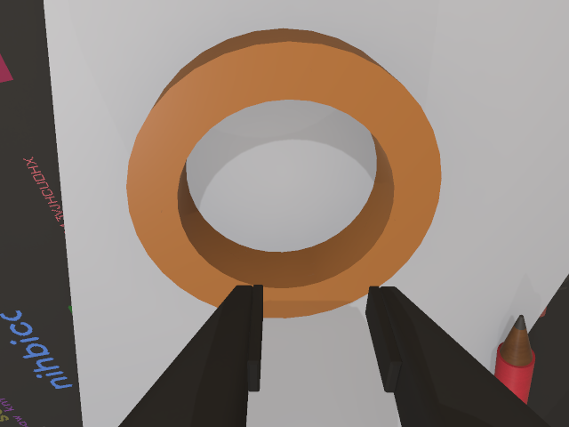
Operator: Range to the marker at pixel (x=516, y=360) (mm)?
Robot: 218 mm
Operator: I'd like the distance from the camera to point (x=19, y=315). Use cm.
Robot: 20.0 cm
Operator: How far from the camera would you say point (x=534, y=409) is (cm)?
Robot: 27.3 cm
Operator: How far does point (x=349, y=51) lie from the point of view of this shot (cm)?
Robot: 12.5 cm
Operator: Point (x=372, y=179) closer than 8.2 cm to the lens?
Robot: No
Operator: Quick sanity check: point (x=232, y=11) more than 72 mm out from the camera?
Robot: Yes
